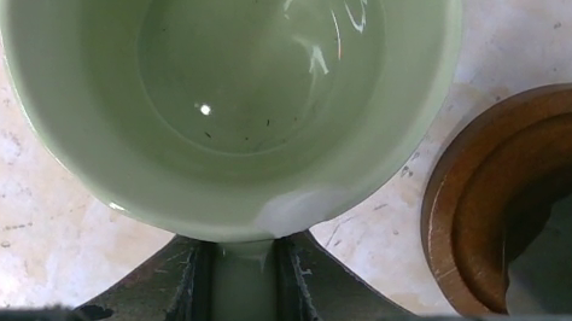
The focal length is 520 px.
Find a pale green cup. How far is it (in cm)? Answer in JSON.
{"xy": [143, 39], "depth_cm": 14.3}
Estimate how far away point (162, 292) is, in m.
0.082
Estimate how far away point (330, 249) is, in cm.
21.8
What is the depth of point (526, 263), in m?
0.182
